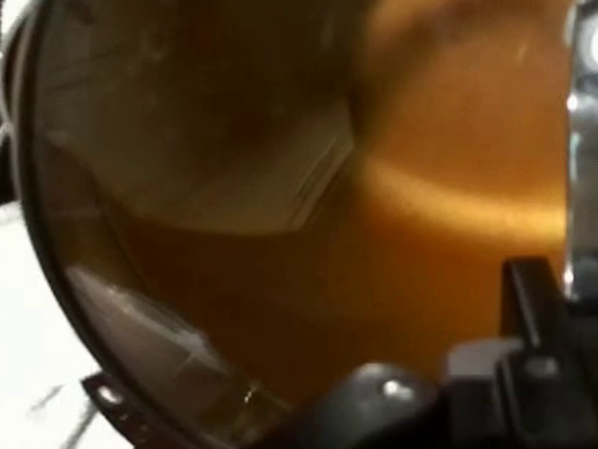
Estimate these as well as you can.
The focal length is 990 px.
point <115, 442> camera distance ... 45 centimeters
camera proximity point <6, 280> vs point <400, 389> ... Point <400, 389>
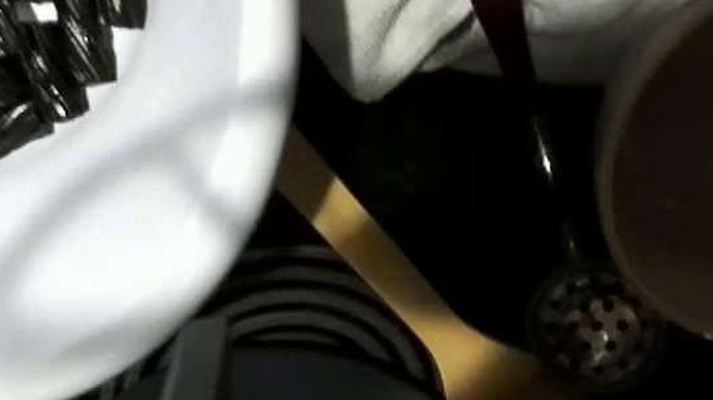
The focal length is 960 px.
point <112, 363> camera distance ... 31 centimeters
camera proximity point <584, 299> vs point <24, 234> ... Point <24, 234>
